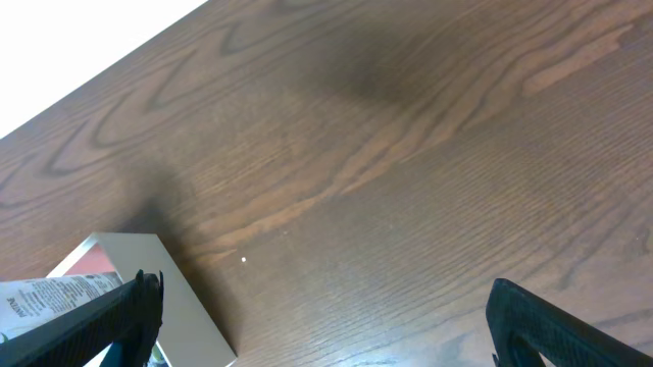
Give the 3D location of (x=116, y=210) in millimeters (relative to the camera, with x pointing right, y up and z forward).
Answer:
(-286, -39, 455)

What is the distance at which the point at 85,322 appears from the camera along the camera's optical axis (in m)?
0.070

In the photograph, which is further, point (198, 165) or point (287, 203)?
point (198, 165)

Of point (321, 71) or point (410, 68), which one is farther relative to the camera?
point (321, 71)

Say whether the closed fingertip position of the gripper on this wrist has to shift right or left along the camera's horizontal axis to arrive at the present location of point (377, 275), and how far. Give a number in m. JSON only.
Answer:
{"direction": "right", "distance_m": 0.057}

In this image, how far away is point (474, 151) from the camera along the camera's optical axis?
35.0 centimetres

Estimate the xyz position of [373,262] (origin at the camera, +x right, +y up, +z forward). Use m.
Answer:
(0.054, -0.087, 0.357)

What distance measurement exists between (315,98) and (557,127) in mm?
263

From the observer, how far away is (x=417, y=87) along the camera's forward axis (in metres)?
0.379

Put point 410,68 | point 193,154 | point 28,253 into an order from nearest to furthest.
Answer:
point 410,68
point 193,154
point 28,253

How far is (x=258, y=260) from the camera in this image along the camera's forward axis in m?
0.390

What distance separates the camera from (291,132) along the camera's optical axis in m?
0.409

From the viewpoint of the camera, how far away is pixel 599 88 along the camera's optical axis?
12.99 inches

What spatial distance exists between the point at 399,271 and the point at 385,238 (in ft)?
0.124

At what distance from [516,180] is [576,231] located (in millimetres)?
70

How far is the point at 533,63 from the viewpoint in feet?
1.150

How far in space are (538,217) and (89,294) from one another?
42.8cm

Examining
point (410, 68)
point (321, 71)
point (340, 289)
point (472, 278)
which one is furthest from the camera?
point (321, 71)

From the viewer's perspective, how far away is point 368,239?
0.362 metres

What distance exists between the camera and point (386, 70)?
39.2 cm

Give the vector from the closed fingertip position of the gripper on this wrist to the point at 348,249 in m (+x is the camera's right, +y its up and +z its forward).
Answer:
(0.028, -0.039, 0.271)

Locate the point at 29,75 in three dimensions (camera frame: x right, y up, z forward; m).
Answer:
(-0.429, 0.155, 0.478)

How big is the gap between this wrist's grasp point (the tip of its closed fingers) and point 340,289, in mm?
279

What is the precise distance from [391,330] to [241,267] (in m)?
0.184

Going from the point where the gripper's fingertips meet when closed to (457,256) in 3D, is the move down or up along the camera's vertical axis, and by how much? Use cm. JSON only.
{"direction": "down", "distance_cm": 4.1}

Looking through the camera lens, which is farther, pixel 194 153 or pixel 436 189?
pixel 194 153

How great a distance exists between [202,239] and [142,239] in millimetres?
71
